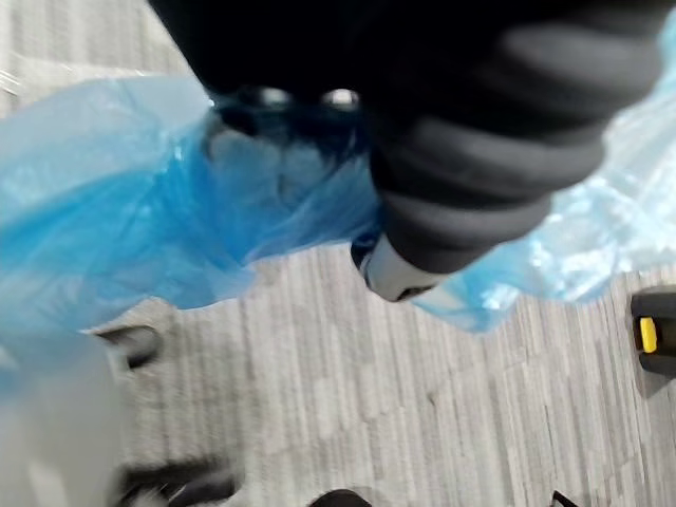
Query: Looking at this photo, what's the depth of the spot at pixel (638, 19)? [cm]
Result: 3.7
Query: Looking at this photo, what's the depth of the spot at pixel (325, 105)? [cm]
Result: 7.8
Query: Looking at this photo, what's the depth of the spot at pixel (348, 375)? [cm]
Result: 67.1
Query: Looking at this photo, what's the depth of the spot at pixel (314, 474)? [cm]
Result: 62.2
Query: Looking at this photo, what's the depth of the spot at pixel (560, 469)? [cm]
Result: 98.6
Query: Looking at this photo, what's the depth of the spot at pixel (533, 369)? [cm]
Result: 96.6
